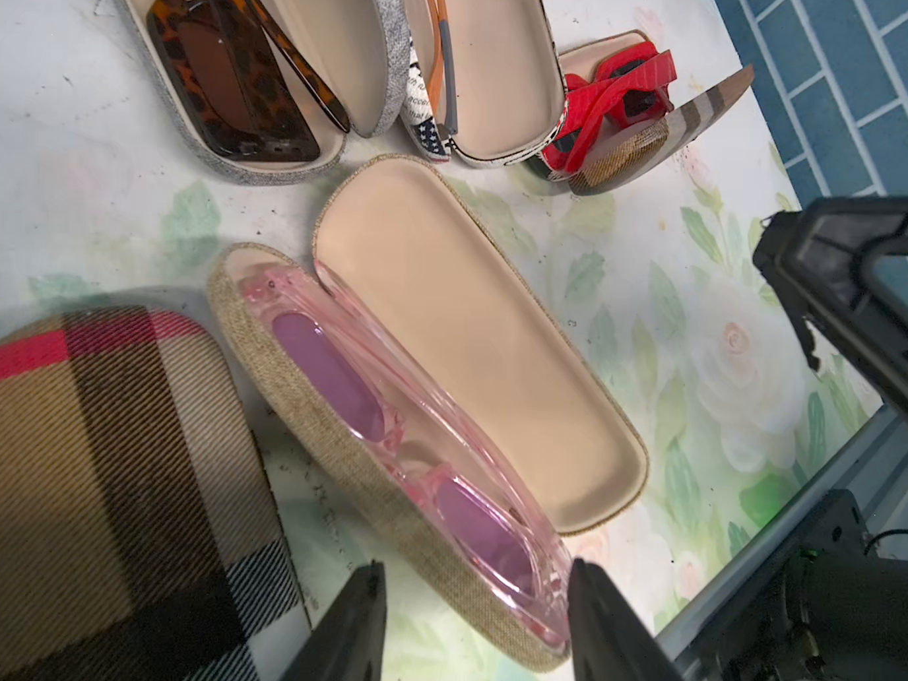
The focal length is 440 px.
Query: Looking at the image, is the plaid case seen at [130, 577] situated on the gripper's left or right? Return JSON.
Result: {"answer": "left"}
